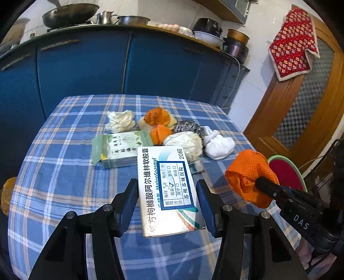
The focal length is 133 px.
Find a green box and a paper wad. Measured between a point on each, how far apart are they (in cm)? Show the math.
Green box: pixel (120, 151), depth ~ 19.0 cm
Paper wad: pixel (120, 121), depth ~ 20.9 cm
Difference in the image plane ~ 5.0 cm
Depth difference = 20.9 - 19.0 = 1.9 cm
Distance = sqrt(difference in the image plane**2 + depth difference**2) = sqrt(5.0**2 + 1.9**2) = 5.3 cm
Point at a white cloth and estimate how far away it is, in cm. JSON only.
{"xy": [217, 144], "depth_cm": 25.1}
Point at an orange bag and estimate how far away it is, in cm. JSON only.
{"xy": [158, 125], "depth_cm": 24.7}
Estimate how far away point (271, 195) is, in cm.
11.8
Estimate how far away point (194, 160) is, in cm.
21.8
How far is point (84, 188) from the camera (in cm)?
15.6
